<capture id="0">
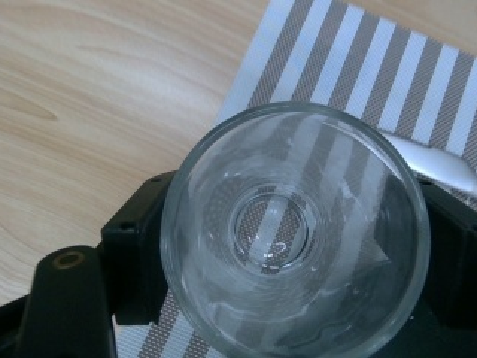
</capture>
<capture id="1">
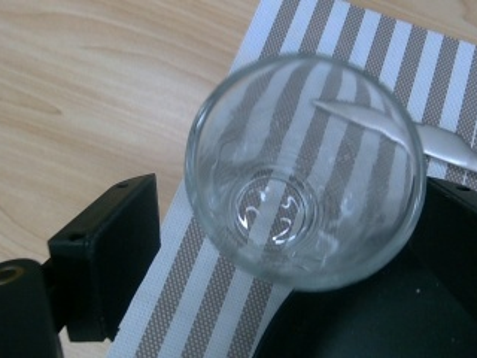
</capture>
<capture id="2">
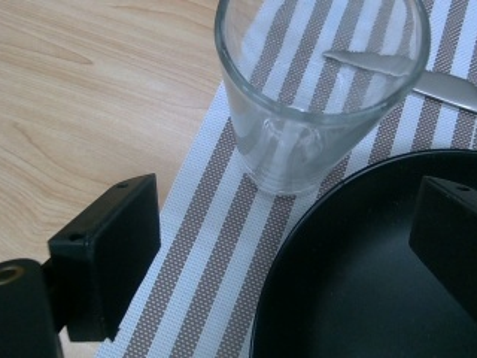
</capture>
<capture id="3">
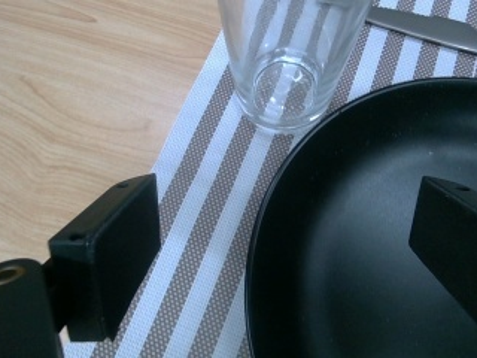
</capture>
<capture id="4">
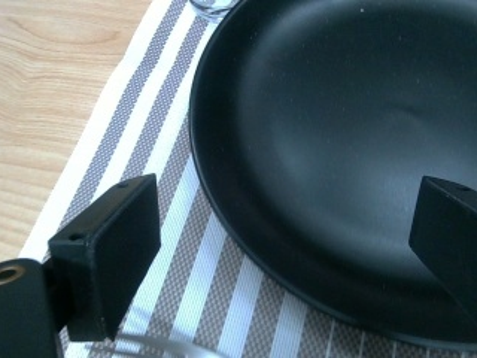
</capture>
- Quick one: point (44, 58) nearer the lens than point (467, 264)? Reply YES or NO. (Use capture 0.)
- NO
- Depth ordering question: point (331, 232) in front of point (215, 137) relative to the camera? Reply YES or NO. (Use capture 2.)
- YES
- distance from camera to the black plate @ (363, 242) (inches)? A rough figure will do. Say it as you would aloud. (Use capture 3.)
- six inches
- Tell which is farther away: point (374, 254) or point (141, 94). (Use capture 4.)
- point (141, 94)
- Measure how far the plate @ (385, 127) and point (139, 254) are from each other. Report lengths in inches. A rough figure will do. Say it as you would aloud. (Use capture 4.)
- five inches
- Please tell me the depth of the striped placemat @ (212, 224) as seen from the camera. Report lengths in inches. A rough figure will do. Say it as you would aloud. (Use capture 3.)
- seven inches
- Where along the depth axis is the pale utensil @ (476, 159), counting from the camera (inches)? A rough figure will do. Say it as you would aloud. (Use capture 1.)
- eight inches
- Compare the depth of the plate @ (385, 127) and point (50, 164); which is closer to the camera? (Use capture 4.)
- the plate @ (385, 127)
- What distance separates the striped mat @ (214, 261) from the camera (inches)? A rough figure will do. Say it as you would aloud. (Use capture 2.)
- seven inches
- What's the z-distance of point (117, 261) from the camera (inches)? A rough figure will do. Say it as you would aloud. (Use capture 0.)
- three inches
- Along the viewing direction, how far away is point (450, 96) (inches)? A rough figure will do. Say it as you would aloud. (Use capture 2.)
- eight inches
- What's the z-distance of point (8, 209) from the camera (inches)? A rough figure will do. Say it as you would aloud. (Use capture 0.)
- seven inches
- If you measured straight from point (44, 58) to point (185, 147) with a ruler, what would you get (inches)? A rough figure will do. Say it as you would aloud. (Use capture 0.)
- four inches
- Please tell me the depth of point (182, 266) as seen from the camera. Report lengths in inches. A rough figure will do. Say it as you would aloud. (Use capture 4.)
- six inches
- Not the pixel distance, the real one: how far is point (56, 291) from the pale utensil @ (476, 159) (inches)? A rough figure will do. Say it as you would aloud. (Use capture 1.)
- nine inches
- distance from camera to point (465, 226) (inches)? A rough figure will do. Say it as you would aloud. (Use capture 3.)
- three inches
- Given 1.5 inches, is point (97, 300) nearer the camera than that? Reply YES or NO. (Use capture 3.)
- NO
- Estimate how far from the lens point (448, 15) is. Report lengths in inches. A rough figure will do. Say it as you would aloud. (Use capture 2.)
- nine inches
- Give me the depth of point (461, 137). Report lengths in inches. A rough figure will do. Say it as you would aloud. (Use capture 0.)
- eight inches
